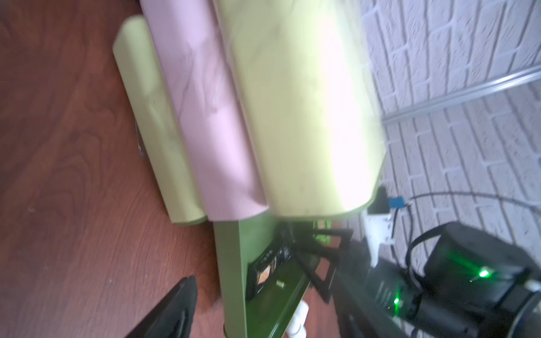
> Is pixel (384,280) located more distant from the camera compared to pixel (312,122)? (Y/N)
Y.
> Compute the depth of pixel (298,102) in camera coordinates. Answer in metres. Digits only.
0.099
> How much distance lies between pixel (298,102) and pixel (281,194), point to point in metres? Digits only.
0.051
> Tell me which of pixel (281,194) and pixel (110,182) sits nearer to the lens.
pixel (281,194)
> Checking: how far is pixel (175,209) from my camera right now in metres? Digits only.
0.205
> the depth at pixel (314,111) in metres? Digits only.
0.098
